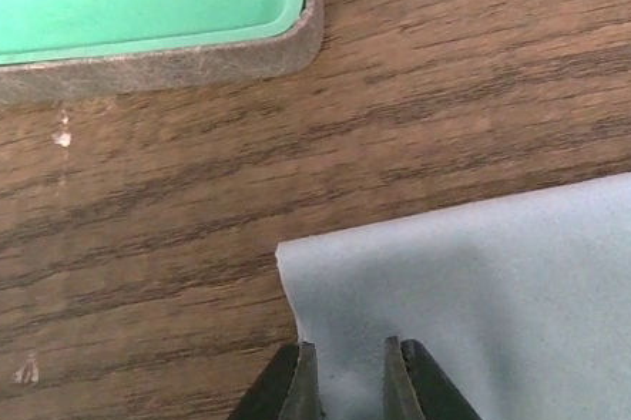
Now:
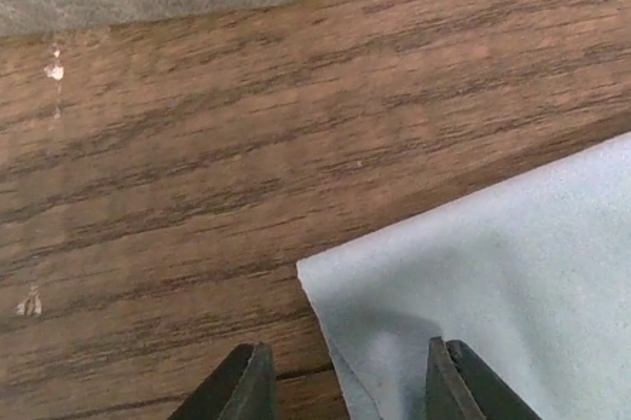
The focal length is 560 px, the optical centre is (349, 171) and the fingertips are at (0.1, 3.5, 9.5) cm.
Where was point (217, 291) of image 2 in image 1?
[209, 366]
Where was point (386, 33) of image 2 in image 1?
[387, 104]
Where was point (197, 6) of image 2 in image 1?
[197, 78]
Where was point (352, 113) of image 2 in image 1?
[350, 186]
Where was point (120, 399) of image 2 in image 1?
out of view
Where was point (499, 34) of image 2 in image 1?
[502, 107]
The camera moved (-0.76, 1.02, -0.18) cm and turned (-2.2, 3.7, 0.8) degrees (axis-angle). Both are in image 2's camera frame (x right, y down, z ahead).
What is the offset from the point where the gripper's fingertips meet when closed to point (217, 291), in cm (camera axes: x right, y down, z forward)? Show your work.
Match in image 1: (209, 366)
Lens distortion: small
Corrected for the turn = (209, 366) rotated by (2.2, -3.7, -0.8) degrees = (175, 348)
Shift in y = 348 - 291 = 57 px
Pixels from centre = 348 - 171 = 177 px
Depth = (focal length * move down - pixels from centre * move ahead) / shift = (560 * 1.02 - 177 * (-0.18)) / 57 = (571.2 - (-31.86)) / 57 = 603.06 / 57 = 10.6 cm
Right of the camera = (x - centre x) * depth / focal length = (217 - 349) * 10.6 / 560 = -2.5 cm
Down from the camera = (y - centre y) * depth / focal length = (291 - 171) * 10.6 / 560 = 2.3 cm
From the fingertips = (right, down, depth) - fingertips = (-2.5, 2.3, 10.6) - (0.1, 3.5, 9.5) = (-2.6, -1.2, 1.1) cm
Between the fingers? maybe
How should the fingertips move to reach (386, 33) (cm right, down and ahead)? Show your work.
Match in image 1: (387, 104)
Lens distortion: small
Corrected for the turn = (387, 104) rotated by (2.2, -3.7, -0.8) degrees = (350, 82)
Shift in y = 82 - 33 = 49 px
Pixels from centre = 82 - 171 = -89 px
Depth = (focal length * move down - pixels from centre * move ahead) / shift = (560 * 1.02 - (-89) * (-0.18)) / 49 = (571.2 - 16.02) / 49 = 555.18 / 49 = 11.3 cm
Right of the camera = (x - centre x) * depth / focal length = (386 - 349) * 11.3 / 560 = 0.7 cm
Down from the camera = (y - centre y) * depth / focal length = (33 - 171) * 11.3 / 560 = -2.8 cm
From the fingertips = (right, down, depth) - fingertips = (0.7, -2.8, 11.3) - (0.1, 3.5, 9.5) = (0.6, -6.3, 1.8) cm
Between the fingers? no
